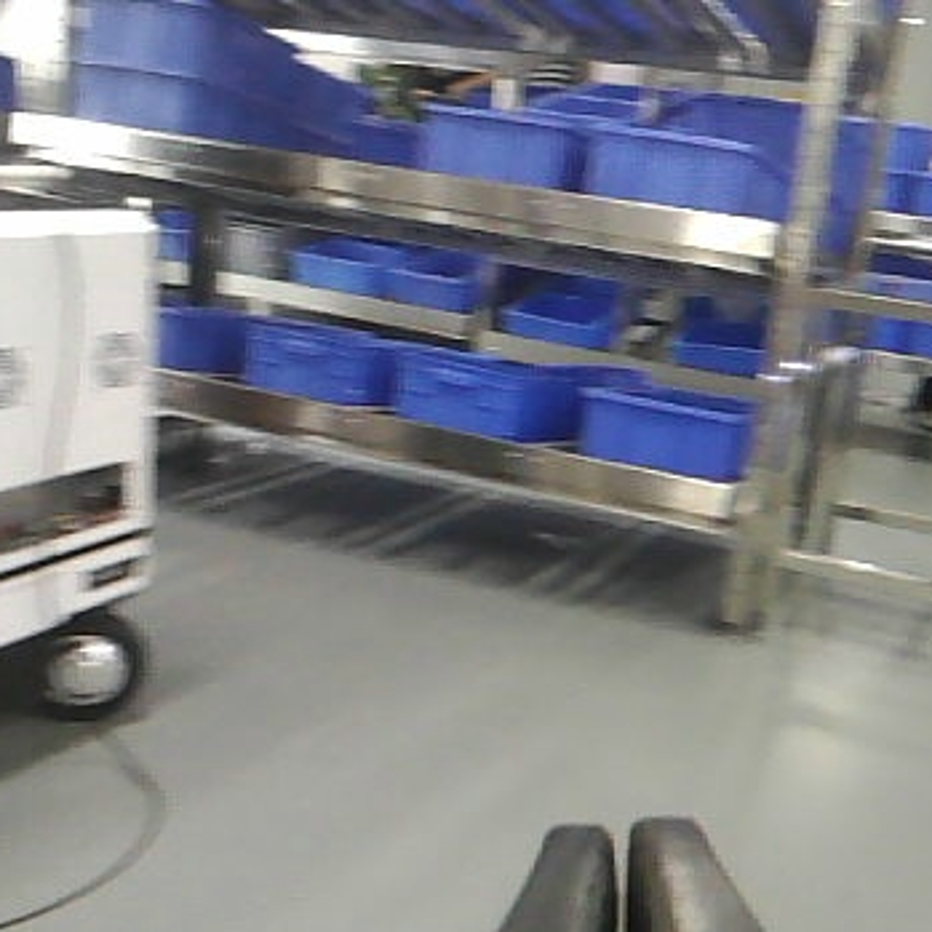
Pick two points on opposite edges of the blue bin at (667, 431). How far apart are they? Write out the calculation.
Real size ≈ 35.9 cm
Edge pixels: (582, 419), (749, 443)
Size in the image = √((749 − 582)² + (443 − 419)²) = 169 px
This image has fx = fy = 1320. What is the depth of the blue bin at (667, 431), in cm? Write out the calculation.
Depth = focal length × real size / size in the image = 1320 × 35.9 / 169 = 280.4 cm
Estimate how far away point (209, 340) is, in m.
3.28
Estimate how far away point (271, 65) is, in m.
3.24
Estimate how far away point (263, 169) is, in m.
3.01
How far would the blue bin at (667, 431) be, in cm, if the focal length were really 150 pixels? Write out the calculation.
Depth = focal length × real size / size in the image = 150 × 35.9 / 169 = 31.9 cm
